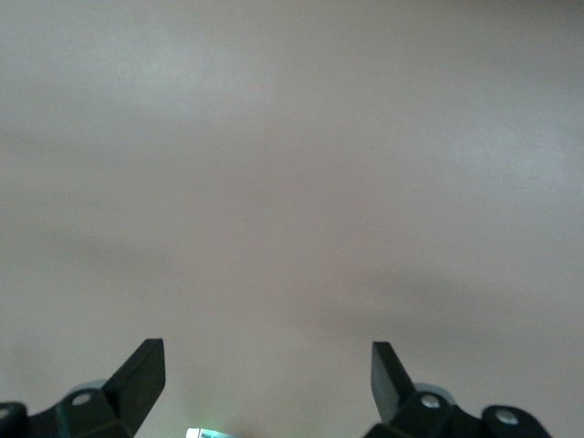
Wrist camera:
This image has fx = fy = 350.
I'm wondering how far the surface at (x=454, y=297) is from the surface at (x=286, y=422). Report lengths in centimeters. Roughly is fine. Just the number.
37

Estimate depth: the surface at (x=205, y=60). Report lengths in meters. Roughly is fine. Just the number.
0.53

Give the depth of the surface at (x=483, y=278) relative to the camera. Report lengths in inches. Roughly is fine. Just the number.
22

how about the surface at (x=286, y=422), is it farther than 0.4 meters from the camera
Yes

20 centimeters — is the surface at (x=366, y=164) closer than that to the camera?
No

